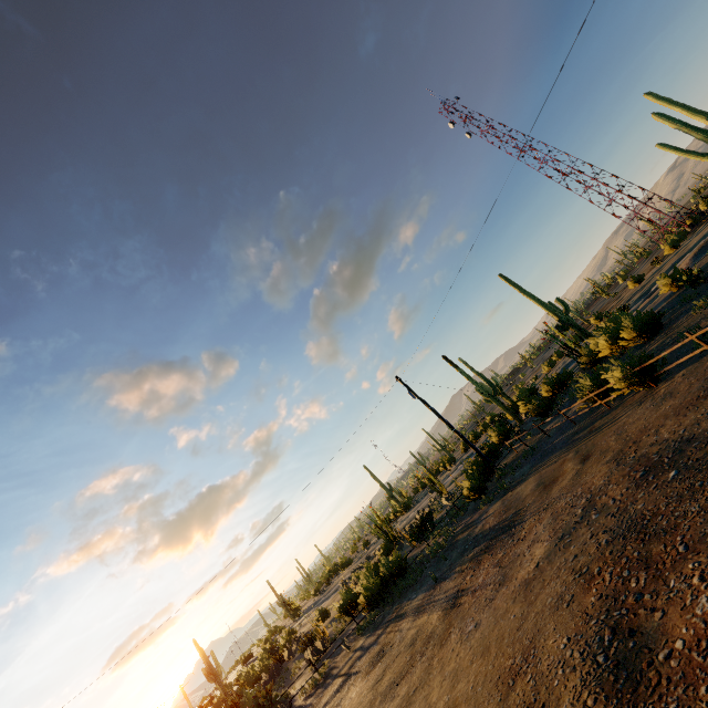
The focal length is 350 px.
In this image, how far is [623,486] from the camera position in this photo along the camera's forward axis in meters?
8.00

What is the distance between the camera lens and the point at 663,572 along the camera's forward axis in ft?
16.5

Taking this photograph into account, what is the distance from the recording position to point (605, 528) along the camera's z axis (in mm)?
7180

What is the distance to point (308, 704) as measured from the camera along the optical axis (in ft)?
50.3

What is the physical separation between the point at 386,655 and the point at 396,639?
2.26 feet

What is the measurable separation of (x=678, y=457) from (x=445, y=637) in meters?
7.24

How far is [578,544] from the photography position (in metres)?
7.55

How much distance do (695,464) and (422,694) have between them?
7.63 meters

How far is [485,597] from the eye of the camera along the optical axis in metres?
9.37

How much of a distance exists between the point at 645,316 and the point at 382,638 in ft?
63.3

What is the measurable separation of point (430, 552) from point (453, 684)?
13281 millimetres

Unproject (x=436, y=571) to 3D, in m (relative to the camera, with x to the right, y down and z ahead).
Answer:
(3.64, 9.60, 15.63)

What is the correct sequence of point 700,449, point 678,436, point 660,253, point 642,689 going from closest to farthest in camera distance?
point 642,689, point 700,449, point 678,436, point 660,253

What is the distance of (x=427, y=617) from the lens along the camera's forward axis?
11.9 meters

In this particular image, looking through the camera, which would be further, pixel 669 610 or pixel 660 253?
pixel 660 253

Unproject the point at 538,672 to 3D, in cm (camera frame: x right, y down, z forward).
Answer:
(285, 492, 548)

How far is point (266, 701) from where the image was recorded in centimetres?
1977

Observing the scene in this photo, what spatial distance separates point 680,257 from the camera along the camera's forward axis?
4003 cm

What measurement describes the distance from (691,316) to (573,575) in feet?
49.0

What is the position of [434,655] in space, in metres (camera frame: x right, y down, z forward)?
(2.09, 7.85, 9.22)

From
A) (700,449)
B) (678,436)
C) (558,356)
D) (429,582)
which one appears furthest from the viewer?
(558,356)

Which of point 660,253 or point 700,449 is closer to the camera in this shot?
point 700,449
